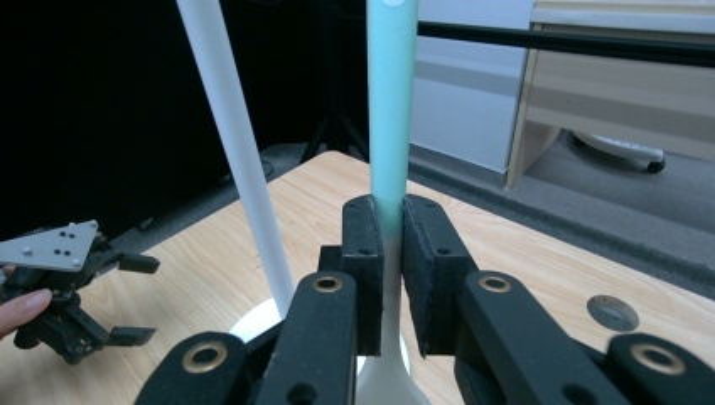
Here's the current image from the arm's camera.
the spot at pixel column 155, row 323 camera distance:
447 mm
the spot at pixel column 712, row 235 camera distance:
1286 mm
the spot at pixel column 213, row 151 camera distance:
1605 mm
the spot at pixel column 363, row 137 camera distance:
1609 mm
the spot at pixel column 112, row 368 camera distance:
399 mm
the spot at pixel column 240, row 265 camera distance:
516 mm
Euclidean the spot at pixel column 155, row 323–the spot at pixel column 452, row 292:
475 mm
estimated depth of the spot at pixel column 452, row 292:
77 mm
